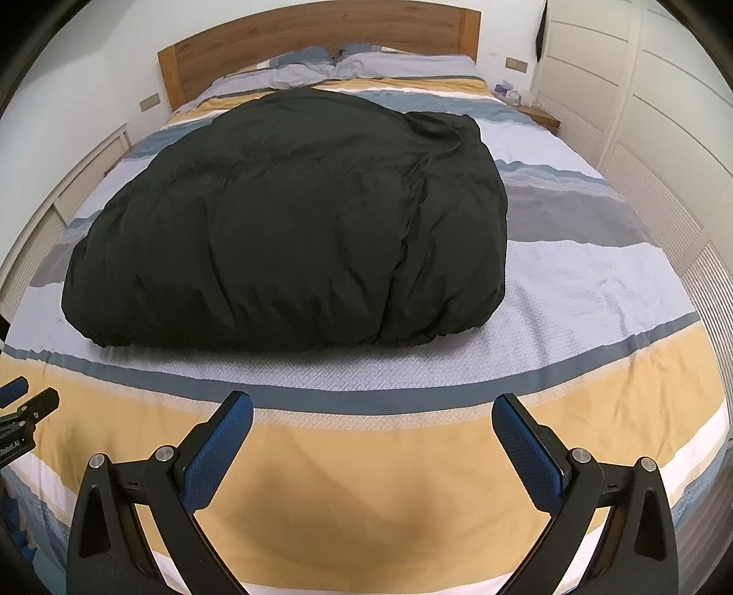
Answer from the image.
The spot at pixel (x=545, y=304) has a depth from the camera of 10.3 in.
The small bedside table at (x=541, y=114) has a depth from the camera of 42.9 in.
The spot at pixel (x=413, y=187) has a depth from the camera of 8.8 in.
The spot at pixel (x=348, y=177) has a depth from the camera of 8.3 in.
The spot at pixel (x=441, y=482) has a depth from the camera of 7.5 in.
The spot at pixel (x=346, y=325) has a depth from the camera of 8.6 in.
